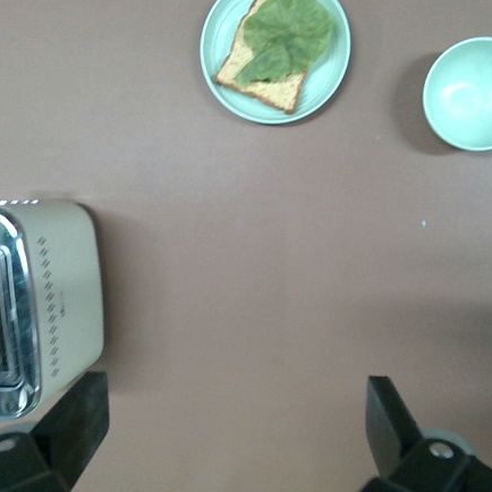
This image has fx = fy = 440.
how much left or right till im lined up with the toaster at pixel (20, 257)
Use millimeters. Roughly is fine.
=> 262 millimetres left.
Tell me whether the toaster at pixel (20, 257) is above or below the gripper axis in the wrist view, and how far. Use millimeters. Roughly is fine.
=> 7 millimetres up.
If I'm looking through this camera, how far away is the toaster at pixel (20, 257) (millimeters)? Roughly is fine.
=> 485 millimetres.
